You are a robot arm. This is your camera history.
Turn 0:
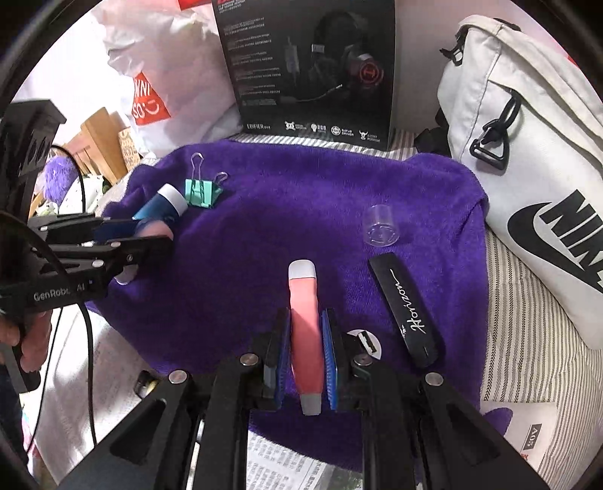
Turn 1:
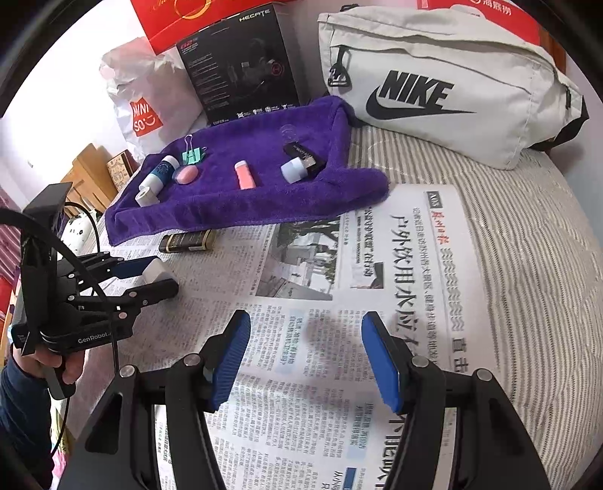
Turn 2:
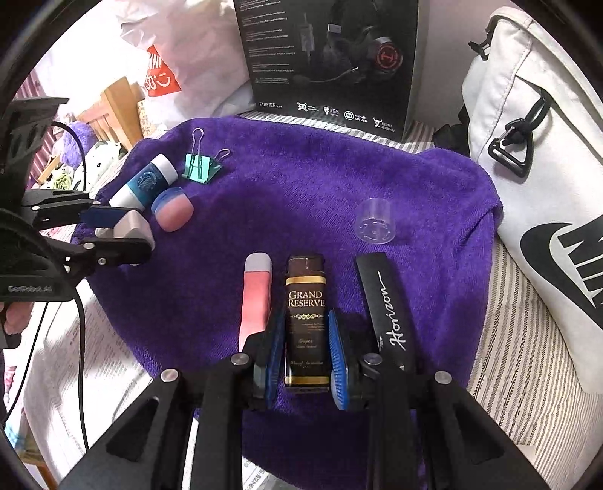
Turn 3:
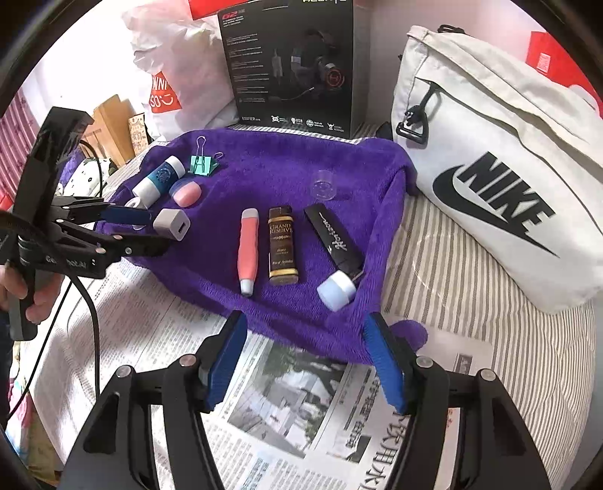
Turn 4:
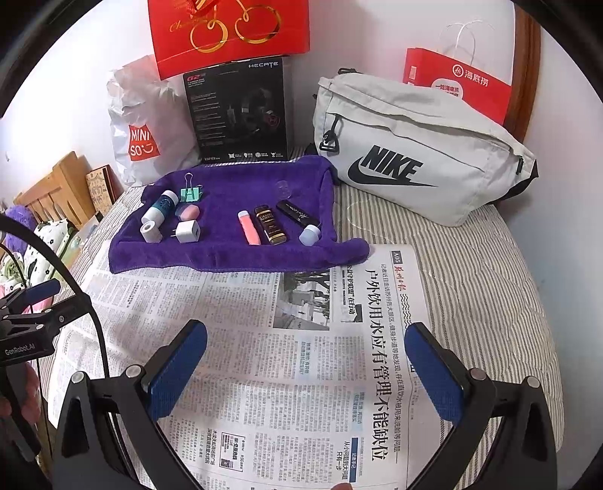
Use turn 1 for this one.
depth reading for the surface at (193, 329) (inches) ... 7
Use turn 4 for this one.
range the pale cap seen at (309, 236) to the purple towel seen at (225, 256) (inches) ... 4
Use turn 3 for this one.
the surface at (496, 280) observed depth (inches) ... 7
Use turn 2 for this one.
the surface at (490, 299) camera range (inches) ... 5
